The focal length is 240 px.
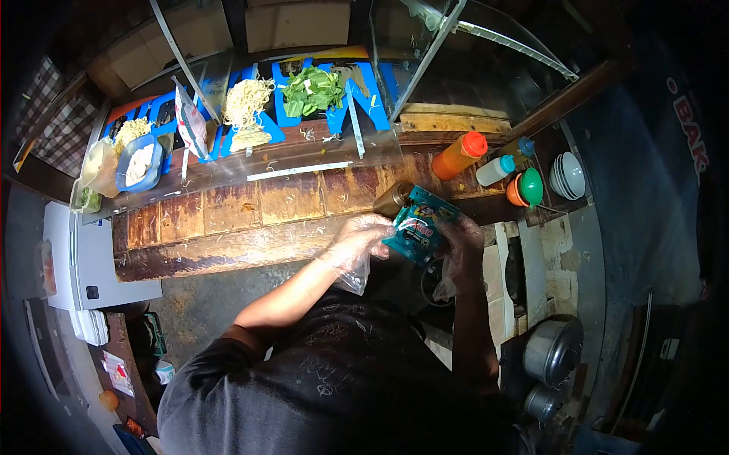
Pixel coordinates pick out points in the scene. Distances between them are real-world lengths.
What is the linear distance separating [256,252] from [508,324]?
1122mm

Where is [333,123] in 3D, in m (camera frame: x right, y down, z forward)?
(-0.050, -0.205, 0.443)

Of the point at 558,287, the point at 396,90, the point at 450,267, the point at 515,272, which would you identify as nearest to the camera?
the point at 450,267

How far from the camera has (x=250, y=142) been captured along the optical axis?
403mm

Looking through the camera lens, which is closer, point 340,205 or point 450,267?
point 450,267

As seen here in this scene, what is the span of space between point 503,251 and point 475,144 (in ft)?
2.398

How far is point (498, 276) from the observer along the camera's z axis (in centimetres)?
92.7

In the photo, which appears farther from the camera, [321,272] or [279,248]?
[279,248]

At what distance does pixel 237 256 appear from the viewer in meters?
0.499

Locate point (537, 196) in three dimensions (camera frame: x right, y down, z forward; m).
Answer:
(0.550, -0.087, 0.562)

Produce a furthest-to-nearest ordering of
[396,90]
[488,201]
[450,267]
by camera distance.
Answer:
[488,201] → [396,90] → [450,267]

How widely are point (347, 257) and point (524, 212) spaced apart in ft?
2.162

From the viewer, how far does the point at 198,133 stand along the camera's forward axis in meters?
0.325

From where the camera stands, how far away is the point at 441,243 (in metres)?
0.383

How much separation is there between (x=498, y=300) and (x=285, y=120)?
1086 mm

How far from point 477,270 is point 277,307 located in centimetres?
32.6

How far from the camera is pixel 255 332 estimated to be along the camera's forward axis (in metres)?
0.320

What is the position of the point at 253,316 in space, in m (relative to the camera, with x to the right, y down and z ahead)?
(-0.171, 0.150, 0.335)

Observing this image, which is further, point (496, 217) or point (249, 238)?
point (496, 217)

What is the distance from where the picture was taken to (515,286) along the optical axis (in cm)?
121.2

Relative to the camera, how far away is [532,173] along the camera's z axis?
564 mm

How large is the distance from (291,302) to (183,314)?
4.613 ft

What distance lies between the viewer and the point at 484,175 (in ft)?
1.982
